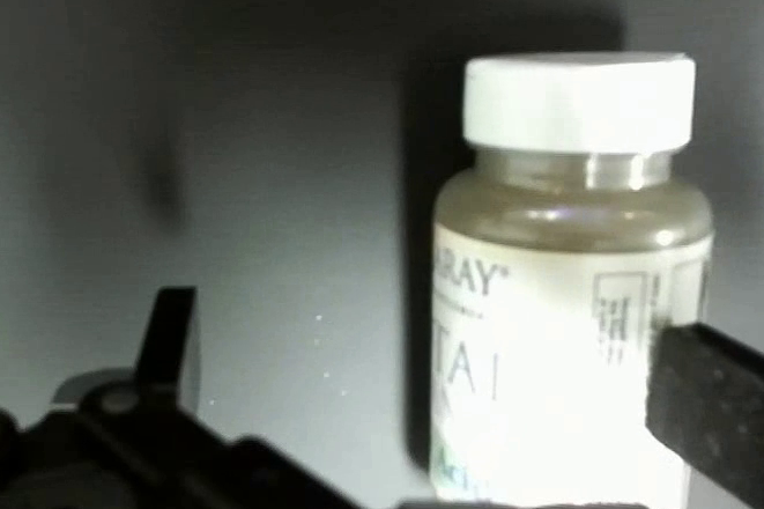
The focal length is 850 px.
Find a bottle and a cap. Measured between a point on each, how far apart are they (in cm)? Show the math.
Bottle: at (573, 233), depth ≈ 15.1 cm
Cap: at (553, 102), depth ≈ 15.2 cm
Gap across the image ≈ 2.4 cm
Depth gap = 15.2 − 15.1 = 0.1 cm
Total distance = √(gap across the image² + depth gap²) = √(2.4² + 0.1²) = 2.4 cm
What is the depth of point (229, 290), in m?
0.198
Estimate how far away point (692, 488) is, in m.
0.208
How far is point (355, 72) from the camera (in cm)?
18.5
